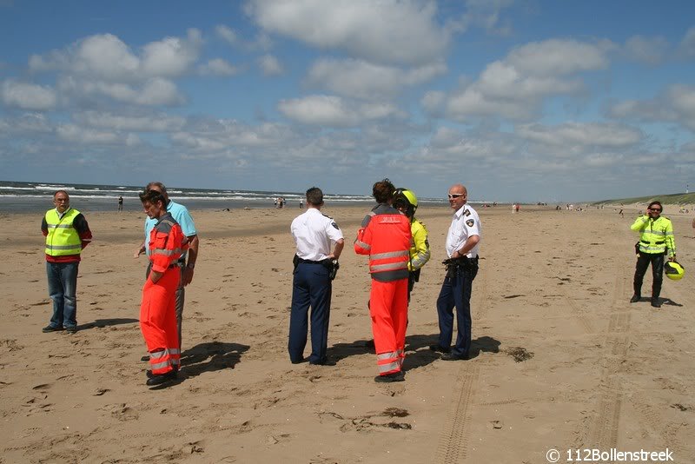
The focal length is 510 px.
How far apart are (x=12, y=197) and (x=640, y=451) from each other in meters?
54.8

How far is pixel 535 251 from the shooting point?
16.1 m

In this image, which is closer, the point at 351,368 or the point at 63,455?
the point at 63,455

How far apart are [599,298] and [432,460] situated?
687 cm

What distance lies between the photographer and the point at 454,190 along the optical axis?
5859mm

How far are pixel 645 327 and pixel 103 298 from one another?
9.04 m

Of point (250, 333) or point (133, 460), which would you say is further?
point (250, 333)

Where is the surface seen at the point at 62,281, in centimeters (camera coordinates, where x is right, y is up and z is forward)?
(-405, -70, 720)

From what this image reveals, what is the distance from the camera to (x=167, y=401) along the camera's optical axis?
4750 mm

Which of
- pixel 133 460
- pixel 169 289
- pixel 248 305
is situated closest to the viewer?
pixel 133 460

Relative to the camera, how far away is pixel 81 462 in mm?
3689

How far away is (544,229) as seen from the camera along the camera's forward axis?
25.3 meters

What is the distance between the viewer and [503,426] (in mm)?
4168

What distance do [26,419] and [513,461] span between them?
159 inches

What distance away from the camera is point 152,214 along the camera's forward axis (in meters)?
5.22

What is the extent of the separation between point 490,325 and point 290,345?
10.9 feet

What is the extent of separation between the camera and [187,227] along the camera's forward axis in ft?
18.4

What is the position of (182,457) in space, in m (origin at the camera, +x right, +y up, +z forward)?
(-1.21, -1.65, 3.71)

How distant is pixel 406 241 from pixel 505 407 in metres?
1.81

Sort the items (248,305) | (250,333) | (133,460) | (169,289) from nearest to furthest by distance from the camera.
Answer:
(133,460) < (169,289) < (250,333) < (248,305)

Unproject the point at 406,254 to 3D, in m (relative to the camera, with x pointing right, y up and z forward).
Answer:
(0.60, -0.23, 5.19)

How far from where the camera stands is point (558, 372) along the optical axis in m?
5.43

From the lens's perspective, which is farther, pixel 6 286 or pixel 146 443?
pixel 6 286
